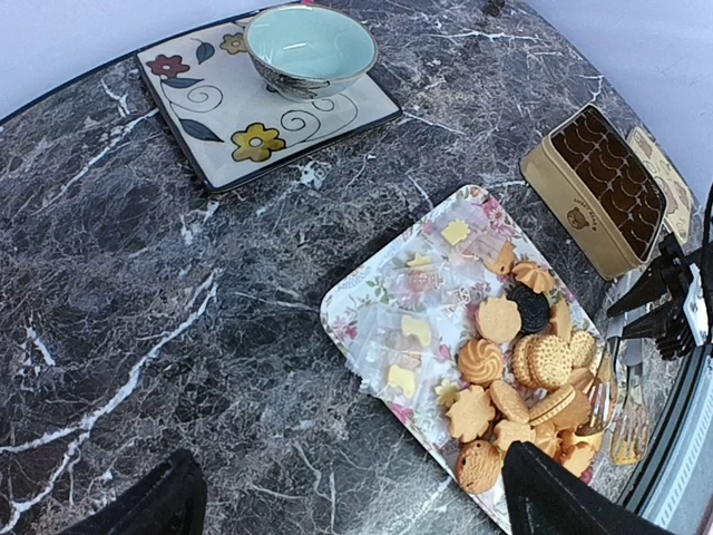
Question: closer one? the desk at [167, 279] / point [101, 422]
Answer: point [101, 422]

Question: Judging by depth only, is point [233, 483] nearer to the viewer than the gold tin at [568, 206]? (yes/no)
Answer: yes

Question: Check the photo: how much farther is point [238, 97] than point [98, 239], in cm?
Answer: roughly 6.9 centimetres

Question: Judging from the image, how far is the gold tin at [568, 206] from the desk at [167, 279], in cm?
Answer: roughly 40.1 centimetres

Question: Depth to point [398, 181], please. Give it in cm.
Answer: roughly 34.9 centimetres

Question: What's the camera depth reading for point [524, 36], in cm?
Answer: roughly 55.1 centimetres

